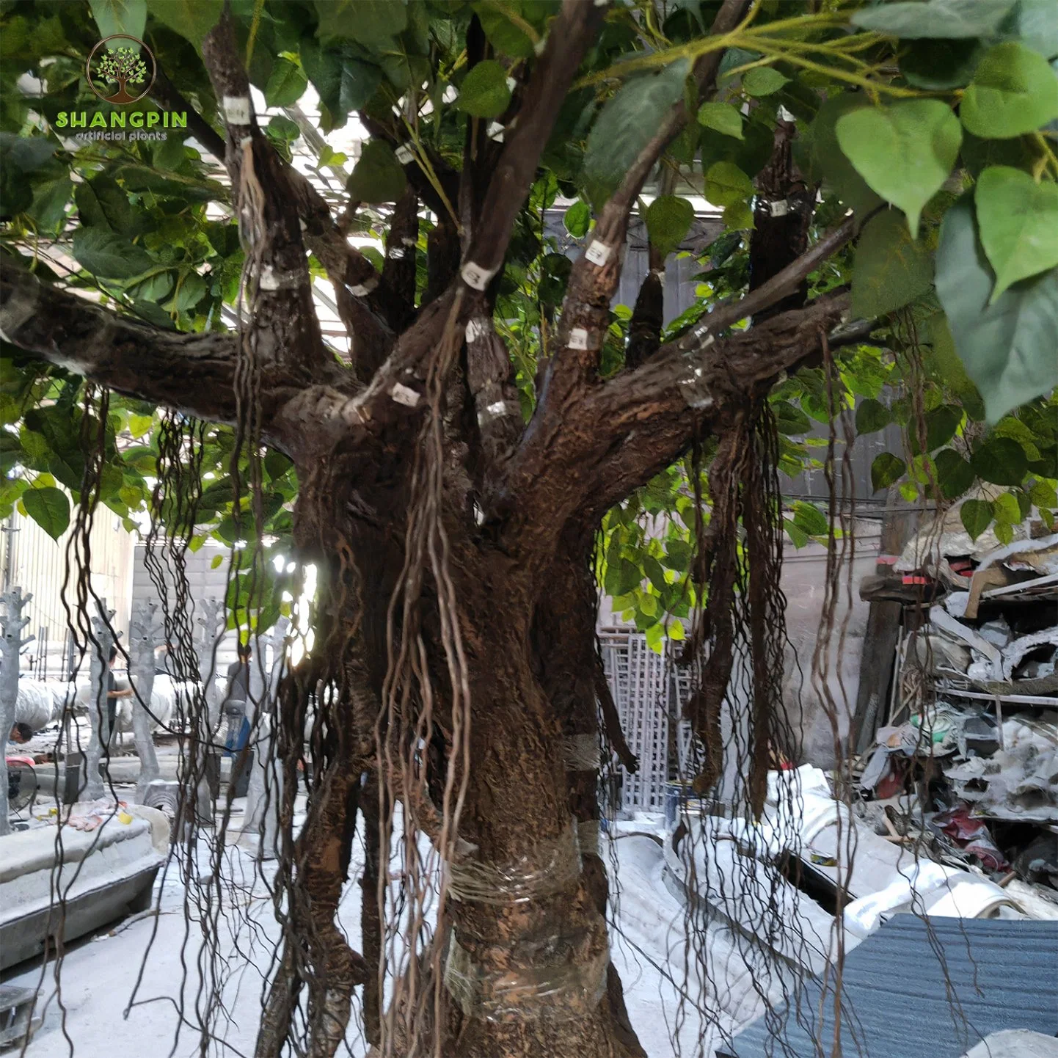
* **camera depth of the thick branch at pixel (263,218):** 274.4 centimeters.
